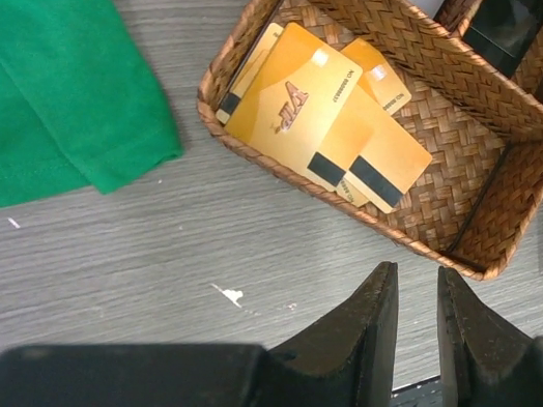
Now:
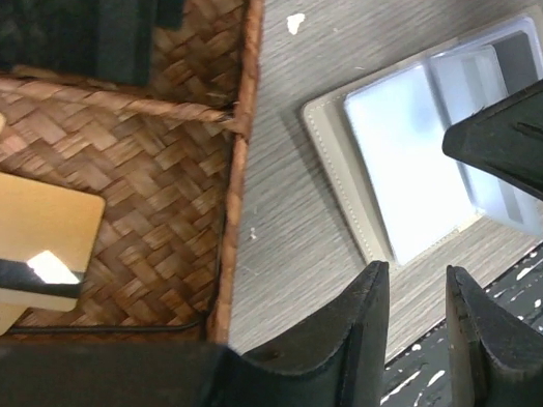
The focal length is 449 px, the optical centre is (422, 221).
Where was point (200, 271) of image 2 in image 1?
[453, 224]
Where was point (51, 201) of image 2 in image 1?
[409, 147]
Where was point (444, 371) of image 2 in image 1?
out of view
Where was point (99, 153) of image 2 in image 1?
[439, 133]
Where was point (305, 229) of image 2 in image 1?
hidden
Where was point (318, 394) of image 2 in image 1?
on the gripper
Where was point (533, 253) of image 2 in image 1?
out of view
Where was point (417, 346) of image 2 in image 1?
out of view
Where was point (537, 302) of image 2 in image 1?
out of view
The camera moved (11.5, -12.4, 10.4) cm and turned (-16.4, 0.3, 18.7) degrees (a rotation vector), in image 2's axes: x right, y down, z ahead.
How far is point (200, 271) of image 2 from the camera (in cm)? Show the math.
Match in image 1: (453, 224)
Lens distortion: small
Corrected for the turn = (453, 224) rotated by (16.4, -0.3, -18.7) degrees = (430, 84)
Shift in x = 430 − 200 = 230 px
Pixels from centre = 430 − 422 = 8 px
Depth = (focal length × move right − pixels from centre × move ahead) / shift = (449 × 11.5 − 8 × 10.4) / 230 = (5163.5 − 83.2) / 230 = 5080.3 / 230 = 22.1 cm
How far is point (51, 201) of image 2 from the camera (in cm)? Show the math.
Match in image 1: (409, 147)
Lens distortion: too large to triangulate
Depth by eye ≈ 18.7 cm
